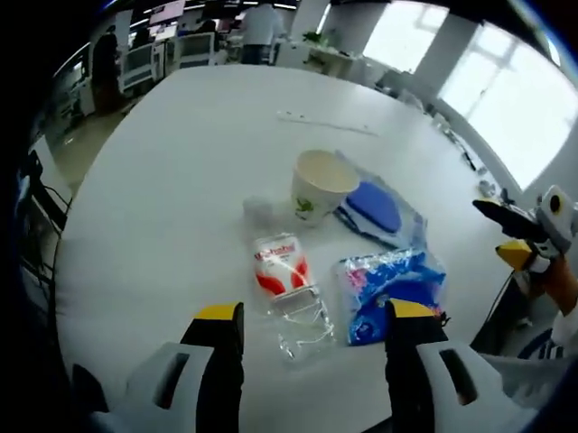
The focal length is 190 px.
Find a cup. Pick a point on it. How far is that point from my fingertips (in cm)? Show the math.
Where the fingertips would meet: pixel (303, 297), depth ≈ 12.4 cm
Cup: pixel (323, 179), depth ≈ 20.8 cm
Ahead = object depth − fingertip depth = 20.8 − 12.4 = 8.4 cm
Right of the fingertips ≈ 2.0 cm
Down from the fingertips ≈ -9.8 cm
Distance = √(ahead² + right² + down²) = √(8.4² + 2.0² + (-9.8)²) = 13.1 cm
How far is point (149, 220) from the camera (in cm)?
19.1
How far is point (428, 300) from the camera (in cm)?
19.2
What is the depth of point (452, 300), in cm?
25.4
